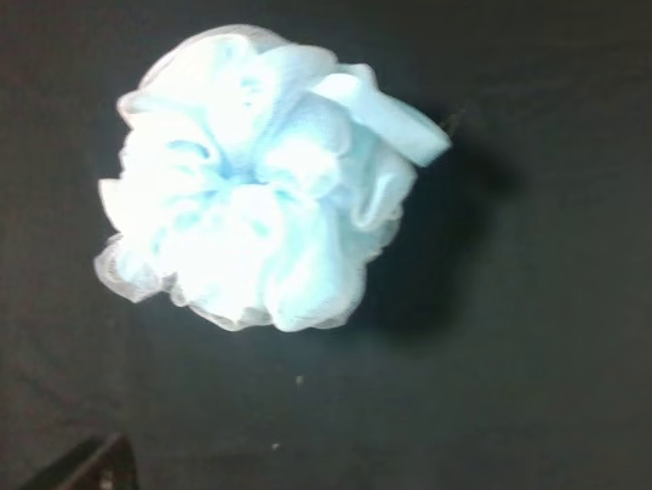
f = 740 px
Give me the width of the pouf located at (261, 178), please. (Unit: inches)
5.3
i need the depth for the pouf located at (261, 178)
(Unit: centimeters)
32.2
